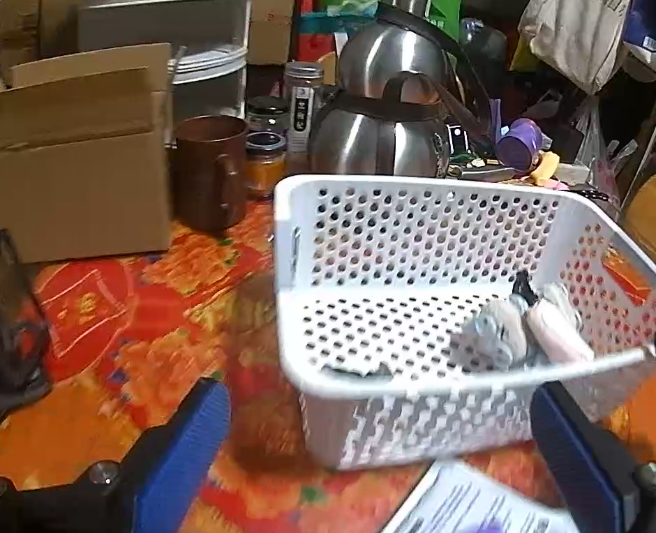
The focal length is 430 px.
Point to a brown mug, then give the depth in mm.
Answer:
(209, 171), 438 mm

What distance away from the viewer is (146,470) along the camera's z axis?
78 millimetres

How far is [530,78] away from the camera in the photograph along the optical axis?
101.0 centimetres

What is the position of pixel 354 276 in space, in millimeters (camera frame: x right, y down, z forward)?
(25, 9, 399)

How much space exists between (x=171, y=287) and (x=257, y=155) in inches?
7.73

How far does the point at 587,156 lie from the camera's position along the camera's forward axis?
0.825m

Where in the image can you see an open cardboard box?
(73, 153)

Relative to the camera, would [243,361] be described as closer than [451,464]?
No

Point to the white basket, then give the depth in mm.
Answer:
[460,272], 412 mm

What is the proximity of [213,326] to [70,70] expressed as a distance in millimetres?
333

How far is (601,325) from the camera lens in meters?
0.338

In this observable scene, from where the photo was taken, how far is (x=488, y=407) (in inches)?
8.32

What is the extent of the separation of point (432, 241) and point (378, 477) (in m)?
0.217

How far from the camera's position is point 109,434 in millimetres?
274

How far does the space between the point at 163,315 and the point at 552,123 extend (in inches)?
37.68

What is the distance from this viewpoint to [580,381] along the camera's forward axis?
0.212 meters

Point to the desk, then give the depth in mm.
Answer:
(125,356), 333 mm

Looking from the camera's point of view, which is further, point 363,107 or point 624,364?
point 363,107

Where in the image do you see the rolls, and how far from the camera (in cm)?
(520, 328), 30.2 cm

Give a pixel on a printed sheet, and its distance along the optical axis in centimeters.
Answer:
[460,516], 22.8 centimeters

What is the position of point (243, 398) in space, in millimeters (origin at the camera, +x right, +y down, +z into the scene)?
(-67, 101, 316)

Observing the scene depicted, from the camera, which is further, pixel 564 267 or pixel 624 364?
pixel 564 267

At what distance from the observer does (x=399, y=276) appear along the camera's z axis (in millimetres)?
408
